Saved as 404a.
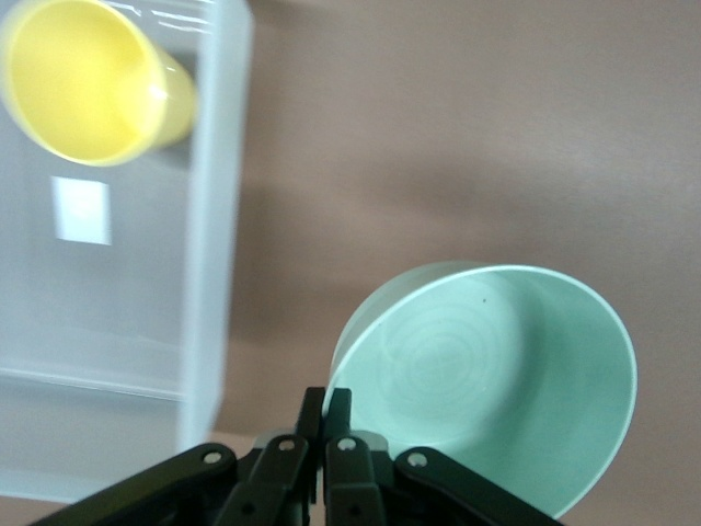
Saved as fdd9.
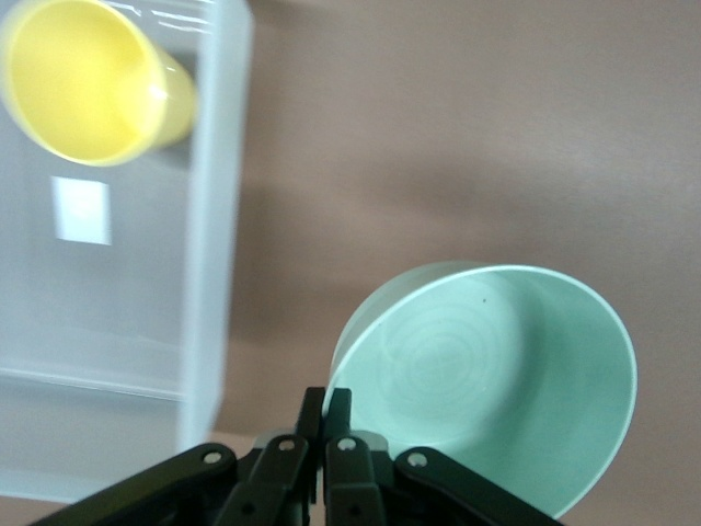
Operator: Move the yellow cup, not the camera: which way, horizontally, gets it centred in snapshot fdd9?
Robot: Right
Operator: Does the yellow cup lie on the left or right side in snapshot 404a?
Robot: Left
